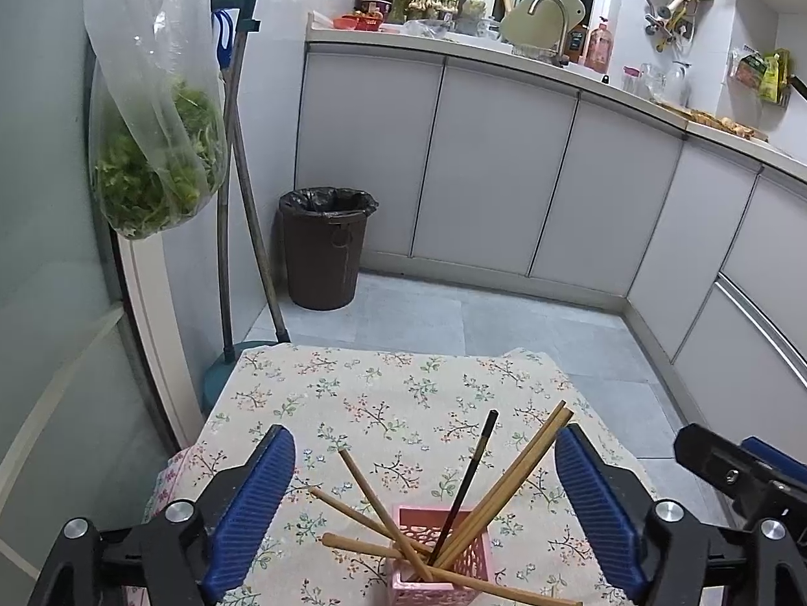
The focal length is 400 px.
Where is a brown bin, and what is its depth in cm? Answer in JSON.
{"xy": [326, 245], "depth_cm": 102.0}
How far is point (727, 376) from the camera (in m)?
0.813
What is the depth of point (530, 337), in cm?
122.1
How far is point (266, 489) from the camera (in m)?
0.092
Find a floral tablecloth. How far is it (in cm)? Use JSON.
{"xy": [374, 396], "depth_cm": 52.6}
